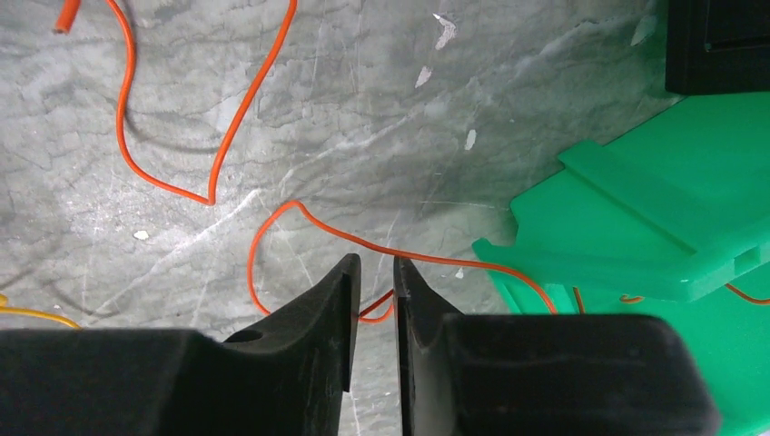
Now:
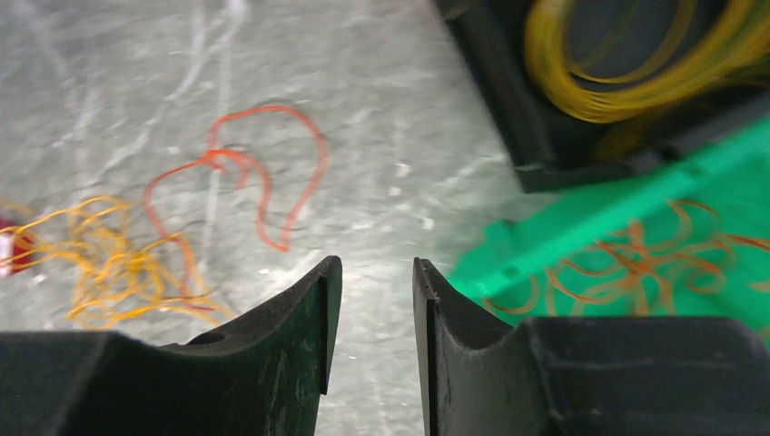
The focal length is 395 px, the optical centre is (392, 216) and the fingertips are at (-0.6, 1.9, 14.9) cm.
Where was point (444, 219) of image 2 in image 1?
[497, 133]
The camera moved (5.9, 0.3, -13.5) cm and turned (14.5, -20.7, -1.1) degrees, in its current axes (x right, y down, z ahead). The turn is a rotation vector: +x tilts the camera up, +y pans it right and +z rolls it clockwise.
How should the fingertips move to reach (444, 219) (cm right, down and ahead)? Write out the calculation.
In image 1: (497, 133)
Lens distortion: small
Without the rotation = (497, 133) rotated by (-14.5, 20.7, 1.1) degrees = (671, 233)
Parallax in x = 671 − 444 = 227 px
Pixels from centre = 671 − 392 = 279 px
Depth = (focal length × move right − pixels from centre × move ahead) ÷ parallax = (395 × 5.9 − 279 × (-13.5)) ÷ 227 = (2330.5 − (-3766.5)) ÷ 227 = 6097 ÷ 227 = 26.9 cm
Right of the camera = (x − centre x) × depth ÷ focal length = (444 − 392) × 26.9 ÷ 395 = 3.5 cm
Down from the camera = (y − centre y) × depth ÷ focal length = (219 − 216) × 26.9 ÷ 395 = 0.2 cm
From the fingertips = (right, down, depth) − fingertips = (3.5, 0.2, 26.9) − (-0.6, 1.9, 14.9) = (4.1, -1.7, 12.0) cm
If I closed now, would that point be between the fingertips? no
